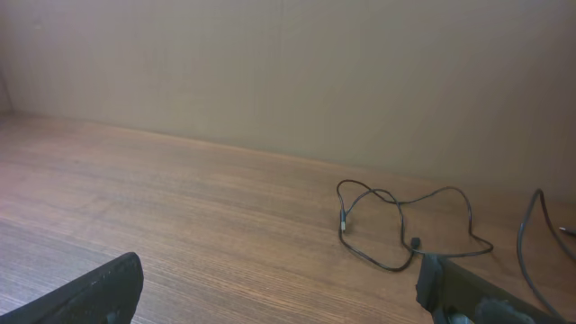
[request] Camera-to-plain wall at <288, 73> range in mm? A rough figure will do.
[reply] 605 mm
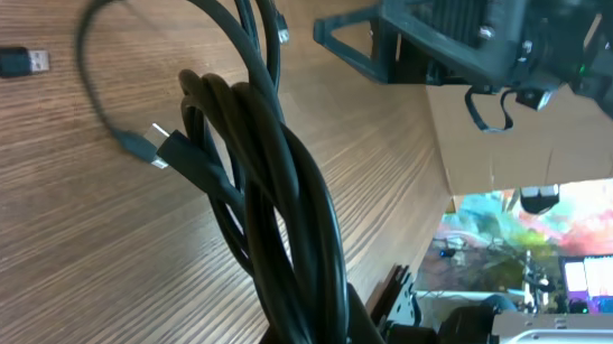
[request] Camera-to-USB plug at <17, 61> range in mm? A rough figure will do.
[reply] 209 mm
